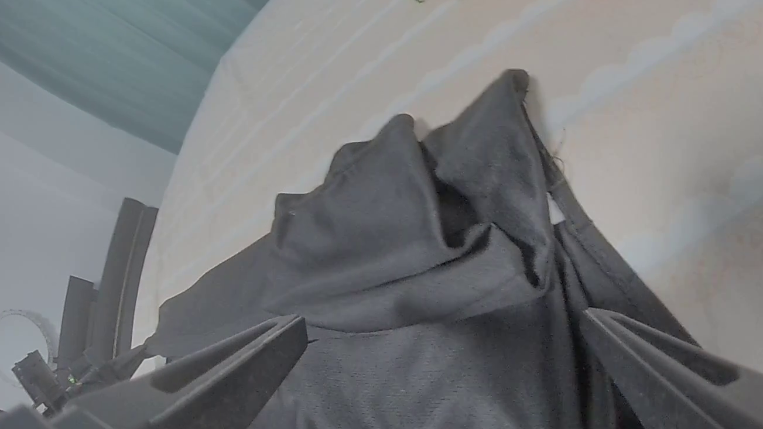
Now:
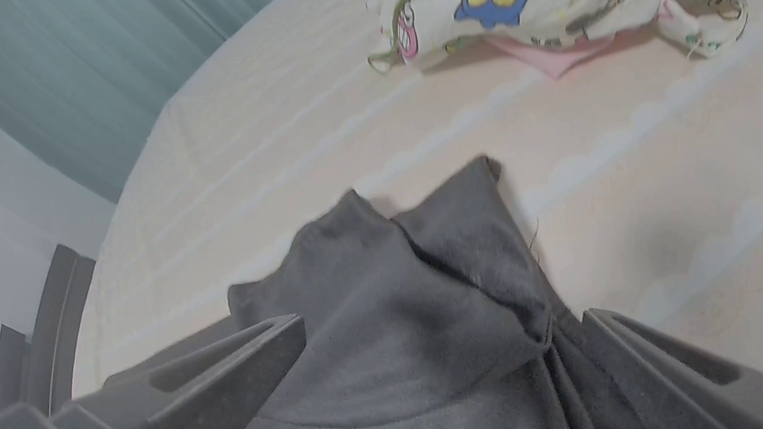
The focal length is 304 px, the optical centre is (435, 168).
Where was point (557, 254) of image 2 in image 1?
[582, 164]
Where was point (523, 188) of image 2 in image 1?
[552, 99]
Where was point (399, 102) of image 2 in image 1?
[434, 26]
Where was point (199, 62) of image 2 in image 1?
[251, 18]
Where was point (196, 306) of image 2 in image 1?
[244, 228]
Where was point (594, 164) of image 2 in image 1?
[629, 74]
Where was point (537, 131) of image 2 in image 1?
[571, 43]
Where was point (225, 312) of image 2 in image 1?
[268, 229]
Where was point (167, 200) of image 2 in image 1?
[222, 141]
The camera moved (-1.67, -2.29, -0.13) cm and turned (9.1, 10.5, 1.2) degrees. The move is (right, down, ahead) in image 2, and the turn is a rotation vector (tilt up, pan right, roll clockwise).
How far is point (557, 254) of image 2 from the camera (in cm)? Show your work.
Match in image 1: (582, 164)
Lens distortion: too large to triangulate
Depth by eye ≈ 13.7 cm
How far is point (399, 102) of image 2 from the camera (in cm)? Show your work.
Match in image 1: (434, 26)
Lens distortion: too large to triangulate
Depth by eye ≈ 24.9 cm
